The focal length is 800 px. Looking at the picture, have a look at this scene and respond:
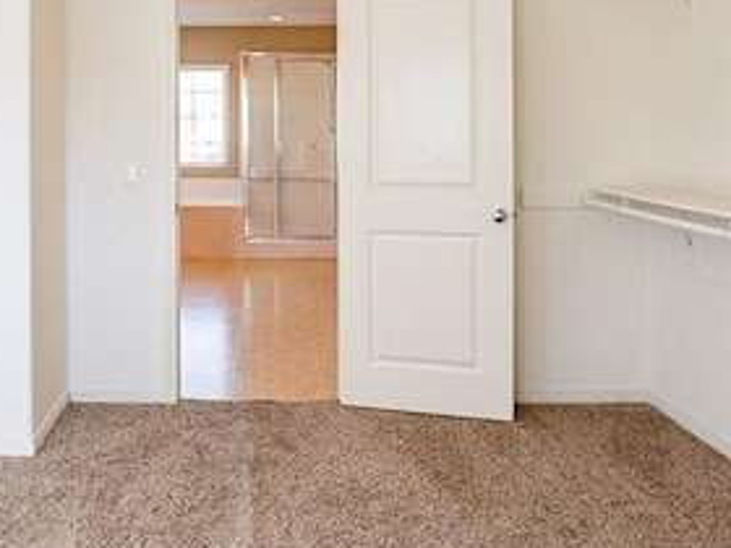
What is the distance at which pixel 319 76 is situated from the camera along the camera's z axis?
27.4 ft

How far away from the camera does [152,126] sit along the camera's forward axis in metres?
3.46

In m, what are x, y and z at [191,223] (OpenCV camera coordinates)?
(-1.78, -0.52, 7.98)

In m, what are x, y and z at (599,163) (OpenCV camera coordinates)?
(1.02, -0.52, 3.77)

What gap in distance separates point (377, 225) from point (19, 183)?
1.54 metres

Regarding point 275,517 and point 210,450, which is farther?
point 210,450

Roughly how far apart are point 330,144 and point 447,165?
507 cm

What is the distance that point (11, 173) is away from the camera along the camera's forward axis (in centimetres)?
282

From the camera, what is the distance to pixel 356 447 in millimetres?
3246

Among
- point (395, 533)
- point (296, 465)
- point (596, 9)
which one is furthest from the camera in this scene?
point (596, 9)

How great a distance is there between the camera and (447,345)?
3.62 m

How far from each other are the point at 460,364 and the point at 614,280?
83 centimetres

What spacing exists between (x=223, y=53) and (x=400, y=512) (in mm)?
6691

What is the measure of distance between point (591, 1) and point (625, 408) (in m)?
1.81

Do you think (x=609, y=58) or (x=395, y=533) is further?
(x=609, y=58)

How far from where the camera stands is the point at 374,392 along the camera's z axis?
12.1 feet

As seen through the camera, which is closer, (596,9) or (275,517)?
(275,517)

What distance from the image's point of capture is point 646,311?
391 cm

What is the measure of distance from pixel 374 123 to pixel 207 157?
559 centimetres

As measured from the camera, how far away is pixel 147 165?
3488 millimetres

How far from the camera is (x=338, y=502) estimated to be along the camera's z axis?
9.11 feet

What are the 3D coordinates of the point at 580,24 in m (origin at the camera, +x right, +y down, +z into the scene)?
(0.95, -1.13, 3.68)

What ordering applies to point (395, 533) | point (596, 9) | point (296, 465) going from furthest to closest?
1. point (596, 9)
2. point (296, 465)
3. point (395, 533)
